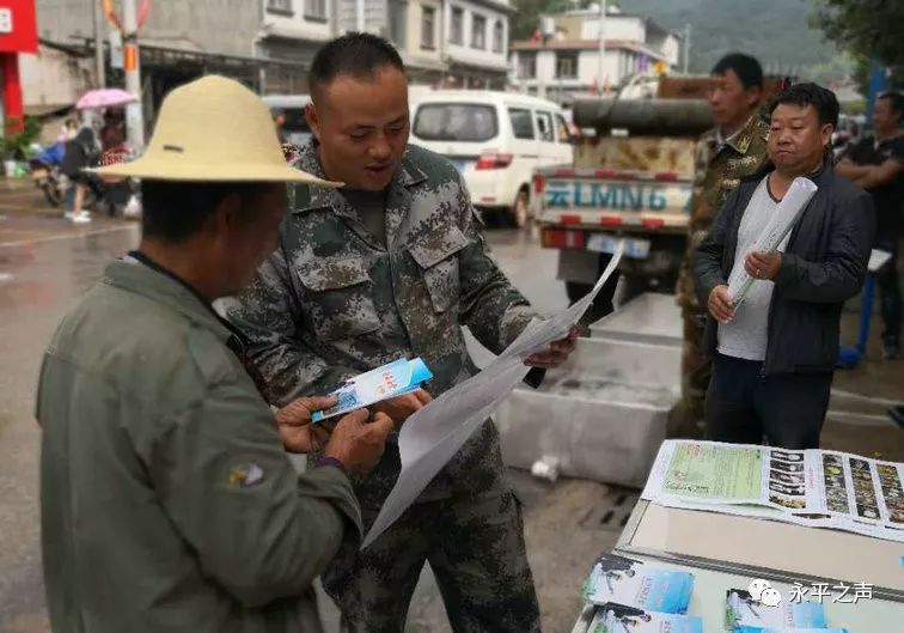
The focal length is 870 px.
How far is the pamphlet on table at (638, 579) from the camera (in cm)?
147.9
